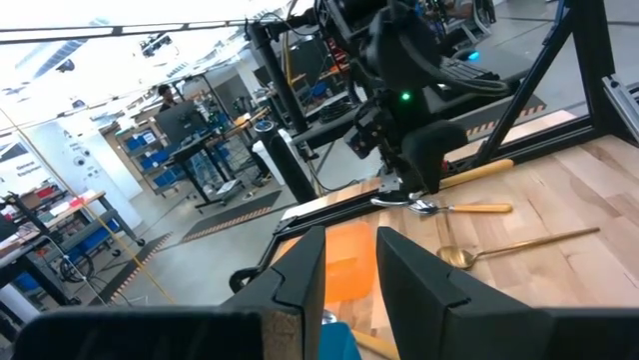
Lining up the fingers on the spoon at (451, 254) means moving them 18.6cm right and 21.5cm down.
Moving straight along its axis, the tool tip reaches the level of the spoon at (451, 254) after 33.0cm.
